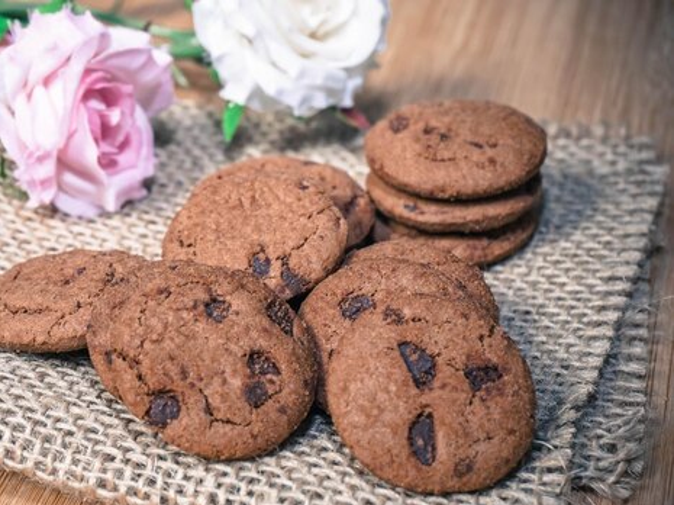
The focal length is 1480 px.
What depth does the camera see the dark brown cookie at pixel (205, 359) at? 39.6 centimetres.
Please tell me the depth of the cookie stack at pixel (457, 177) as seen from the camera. 44.3 centimetres.
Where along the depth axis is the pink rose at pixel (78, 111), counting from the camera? 46.3 centimetres.
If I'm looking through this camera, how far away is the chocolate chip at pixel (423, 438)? 39.0 centimetres.
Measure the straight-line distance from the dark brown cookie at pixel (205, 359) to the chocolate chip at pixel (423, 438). 6.2 centimetres.
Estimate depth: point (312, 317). 41.5 centimetres.
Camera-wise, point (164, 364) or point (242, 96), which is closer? Point (164, 364).
